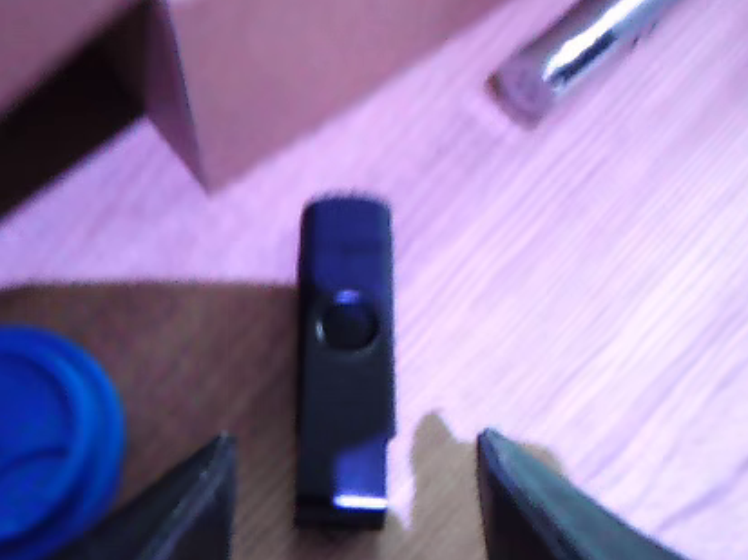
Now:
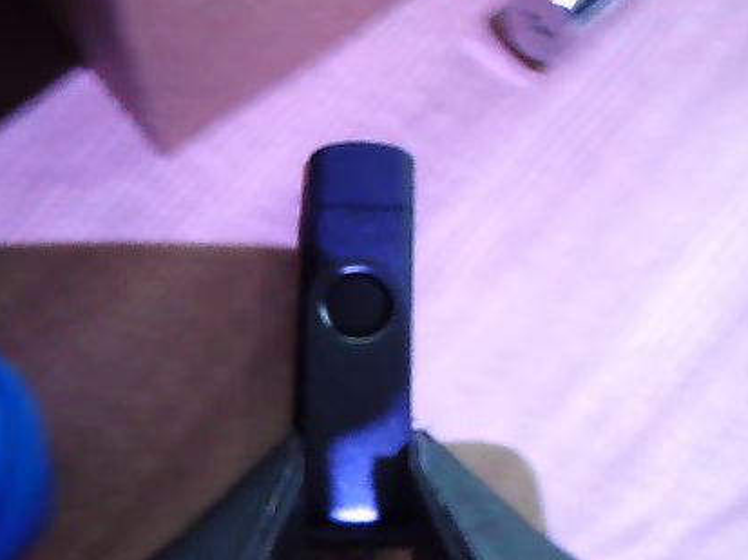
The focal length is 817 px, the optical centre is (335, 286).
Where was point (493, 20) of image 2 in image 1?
[491, 80]
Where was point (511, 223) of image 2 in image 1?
[505, 254]
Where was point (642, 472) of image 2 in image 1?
[616, 466]
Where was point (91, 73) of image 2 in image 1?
[150, 126]
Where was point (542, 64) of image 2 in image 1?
[536, 116]
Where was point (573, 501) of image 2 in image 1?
hidden
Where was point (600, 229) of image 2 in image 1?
[582, 259]
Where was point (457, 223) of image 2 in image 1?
[459, 254]
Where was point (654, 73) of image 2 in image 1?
[630, 126]
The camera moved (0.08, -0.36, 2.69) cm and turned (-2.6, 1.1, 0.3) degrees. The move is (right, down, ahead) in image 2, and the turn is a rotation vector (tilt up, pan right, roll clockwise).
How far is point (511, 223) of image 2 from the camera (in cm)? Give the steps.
Match in image 1: (505, 254)
Lens distortion: small
Without the rotation = (505, 254) rotated by (2.6, -1.1, -0.3) degrees = (489, 216)
Shift in x = 489 - 511 = -22 px
Pixels from centre = 489 - 335 = 154 px
Depth = (focal length * move right - pixels from centre * move ahead) / shift = (817 * 0.08 - 154 * 2.69) / (-22) = (65.36 - 414.26) / (-22) = -348.9 / (-22) = 15.9 cm
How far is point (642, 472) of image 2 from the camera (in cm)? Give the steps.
Match in image 1: (616, 466)
Lens distortion: small
Without the rotation = (616, 466) rotated by (2.6, -1.1, -0.3) degrees = (597, 425)
Shift in y = 425 - 472 = -47 px
Pixels from centre = 425 - 286 = 139 px
Depth = (focal length * move down - pixels from centre * move ahead) / shift = (817 * (-0.36) - 139 * 2.69) / (-47) = (-294.12 - 373.91) / (-47) = -668.03 / (-47) = 14.2 cm
